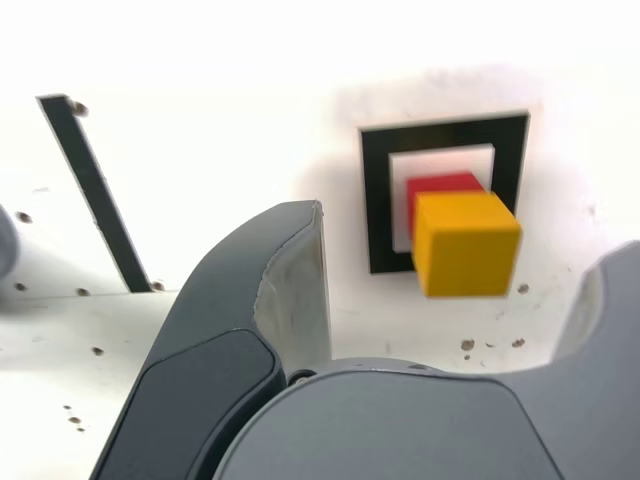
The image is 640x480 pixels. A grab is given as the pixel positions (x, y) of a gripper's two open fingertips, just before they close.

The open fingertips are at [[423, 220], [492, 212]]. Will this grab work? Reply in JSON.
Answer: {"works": false, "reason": "too_narrow"}

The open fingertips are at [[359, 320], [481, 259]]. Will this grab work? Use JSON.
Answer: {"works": false, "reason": "finger_hits_object"}

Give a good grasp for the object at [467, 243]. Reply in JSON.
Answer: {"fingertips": [[386, 263], [527, 189]]}

